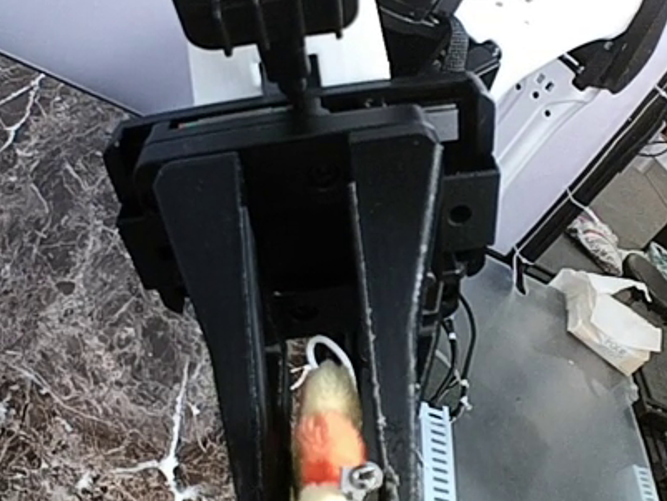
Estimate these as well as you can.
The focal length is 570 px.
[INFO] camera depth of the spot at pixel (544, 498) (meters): 0.561
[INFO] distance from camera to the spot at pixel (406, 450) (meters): 0.091
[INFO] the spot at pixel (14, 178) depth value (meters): 0.502
